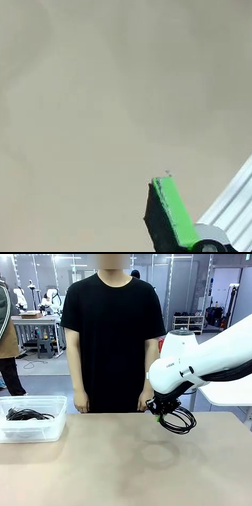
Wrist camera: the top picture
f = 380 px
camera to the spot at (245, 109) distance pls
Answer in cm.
48.4

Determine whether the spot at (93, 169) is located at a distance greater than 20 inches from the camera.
no

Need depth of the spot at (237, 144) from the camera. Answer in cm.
47.5

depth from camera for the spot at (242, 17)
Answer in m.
0.501

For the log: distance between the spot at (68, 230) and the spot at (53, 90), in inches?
6.0

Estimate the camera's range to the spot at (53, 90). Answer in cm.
40.9

